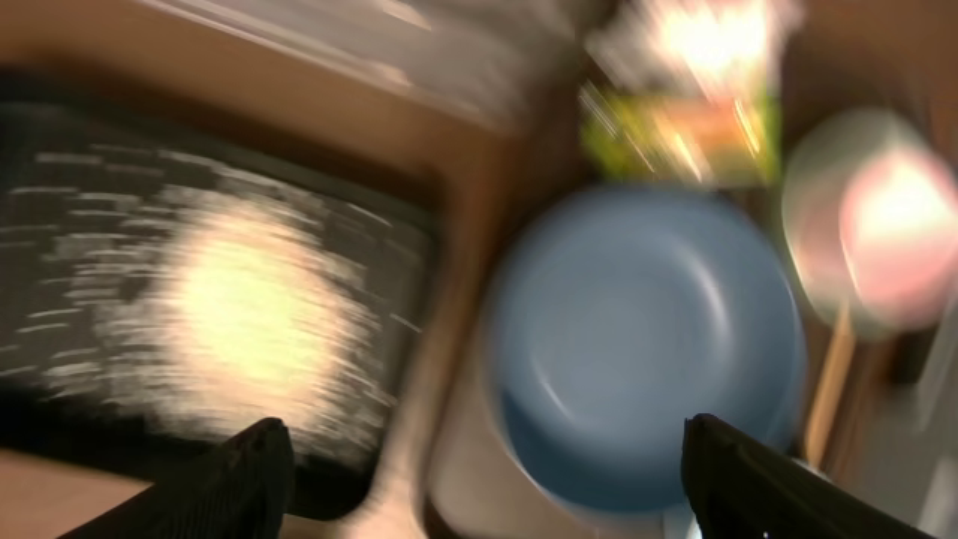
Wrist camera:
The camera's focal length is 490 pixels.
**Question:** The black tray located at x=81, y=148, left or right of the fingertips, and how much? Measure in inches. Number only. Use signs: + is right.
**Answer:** -9

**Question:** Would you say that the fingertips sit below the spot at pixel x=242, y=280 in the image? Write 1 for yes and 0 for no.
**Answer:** 1

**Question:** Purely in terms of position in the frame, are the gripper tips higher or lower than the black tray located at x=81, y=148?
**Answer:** lower

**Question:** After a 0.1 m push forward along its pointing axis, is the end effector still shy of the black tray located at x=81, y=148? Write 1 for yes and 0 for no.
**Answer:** 1

